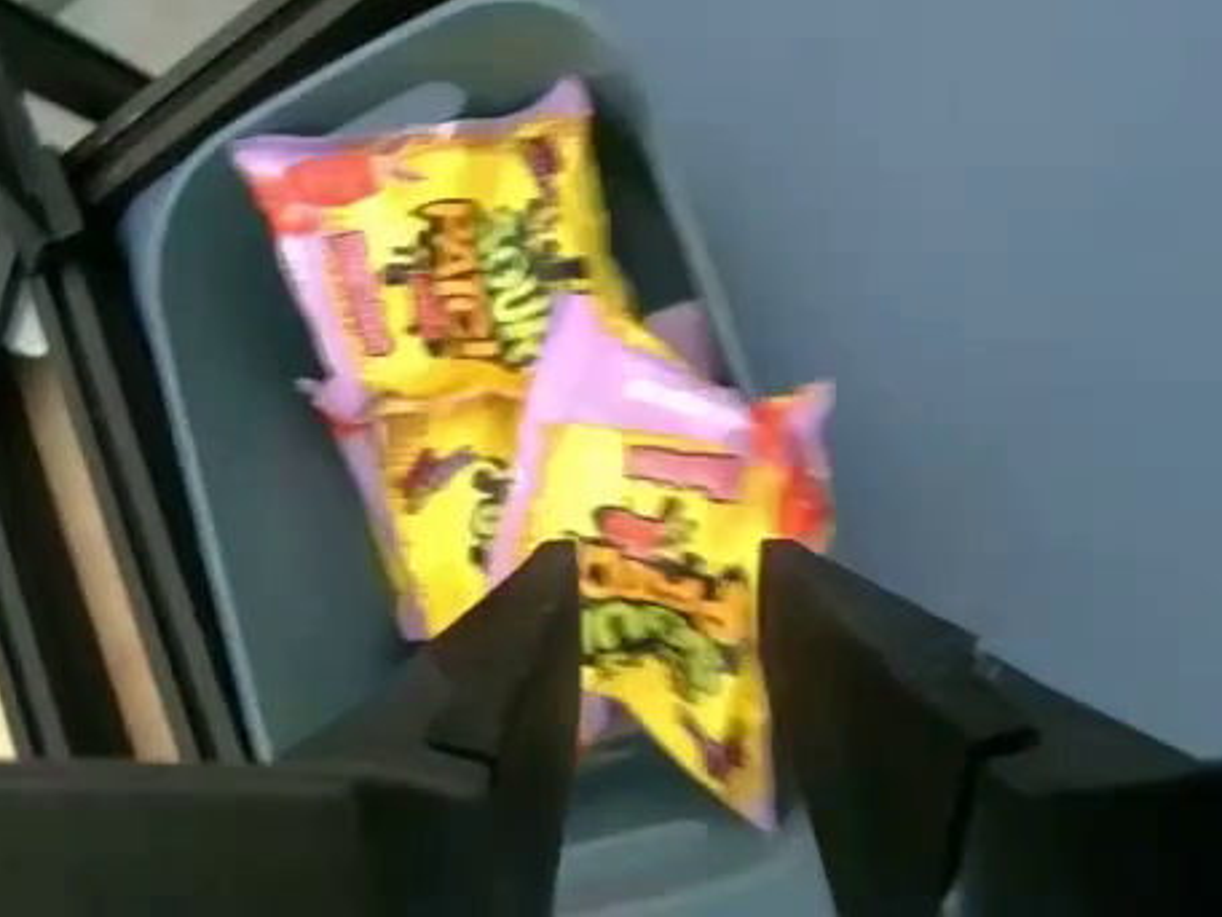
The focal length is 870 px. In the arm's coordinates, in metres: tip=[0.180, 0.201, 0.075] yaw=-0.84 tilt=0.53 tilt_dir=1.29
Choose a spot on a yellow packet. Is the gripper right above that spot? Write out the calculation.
Yellow packet: at (657, 583)
Going straight down, the gripper lands at: (708, 579)
Error right in the image ≈ -0.008 m
Error up in the image ≈ 0.000 m
Image right, in the arm's axes = (cos(yaw), sin(yaw)) = (cos(-0.84), sin(-0.84)) = (0.667, -0.745)
Image up, in the arm's axes = (-sin(yaw), cos(yaw)) = (0.745, 0.667)
Move = error right · image right + error up · image up = -0.008 · (0.667, -0.745) + 0.000 · (0.745, 0.667) = (-0.005, 0.006) m
Target = tip + move = (0.180, 0.201) + (-0.005, 0.006) = (0.175, 0.207) m
Distance to move = √((-0.005)² + 0.006²) = 0.008 m
Lined up (within 0.02 m)? 0.008 < 0.02, so yes
